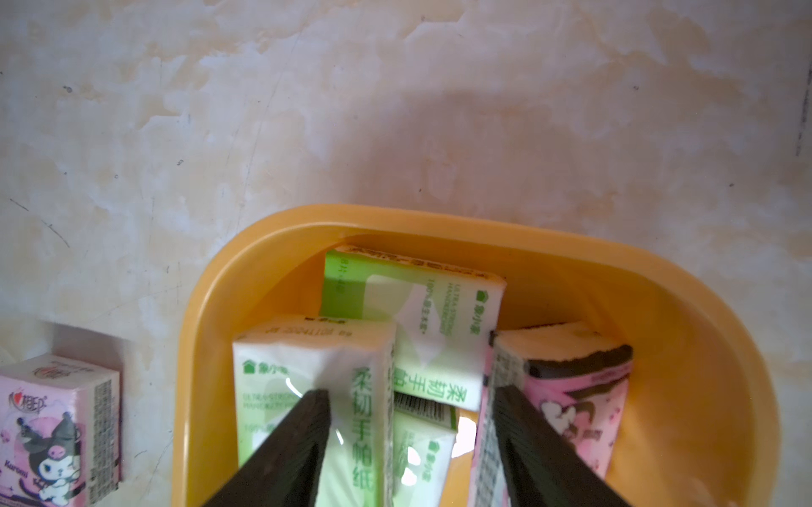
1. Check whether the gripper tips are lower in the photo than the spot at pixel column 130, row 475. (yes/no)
no
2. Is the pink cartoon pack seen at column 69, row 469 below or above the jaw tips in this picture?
below
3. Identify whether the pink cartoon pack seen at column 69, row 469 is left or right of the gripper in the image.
left
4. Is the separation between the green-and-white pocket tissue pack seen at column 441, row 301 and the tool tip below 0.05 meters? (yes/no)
yes
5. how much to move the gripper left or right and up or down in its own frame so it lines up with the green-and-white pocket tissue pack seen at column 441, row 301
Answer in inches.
right: 0.5 and up: 0.9
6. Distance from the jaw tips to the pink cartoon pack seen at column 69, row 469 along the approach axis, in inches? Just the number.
0.9
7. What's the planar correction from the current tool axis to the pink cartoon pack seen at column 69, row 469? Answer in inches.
left: 7.1 and down: 3.1
